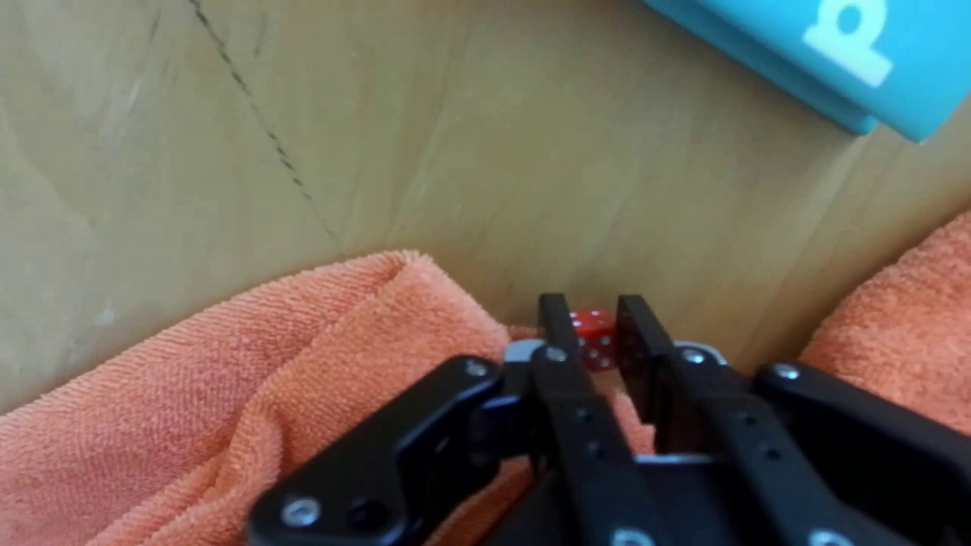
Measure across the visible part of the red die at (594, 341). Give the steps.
Real size ~ 1.9 cm
Edges: (591, 310), (598, 371)
Apparent size = sqrt((598 - 591)**2 + (371 - 310)**2) = 61 px
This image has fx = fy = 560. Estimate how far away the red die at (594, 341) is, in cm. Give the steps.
Depth = focal length * real size / apparent size = 560 * 1.9 / 61 = 17.4 cm
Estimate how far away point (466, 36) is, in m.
0.15
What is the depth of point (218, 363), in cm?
16.4
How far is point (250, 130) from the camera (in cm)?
15.7
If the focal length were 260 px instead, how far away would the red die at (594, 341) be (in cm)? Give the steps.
Depth = focal length * real size / apparent size = 260 * 1.9 / 61 = 8.1 cm
